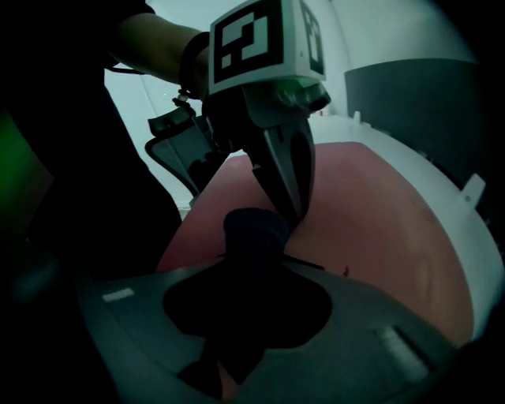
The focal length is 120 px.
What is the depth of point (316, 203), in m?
0.14
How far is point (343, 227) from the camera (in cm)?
10.4
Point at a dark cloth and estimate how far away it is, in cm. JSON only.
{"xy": [252, 237], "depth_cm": 9.7}
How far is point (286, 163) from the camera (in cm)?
9.1
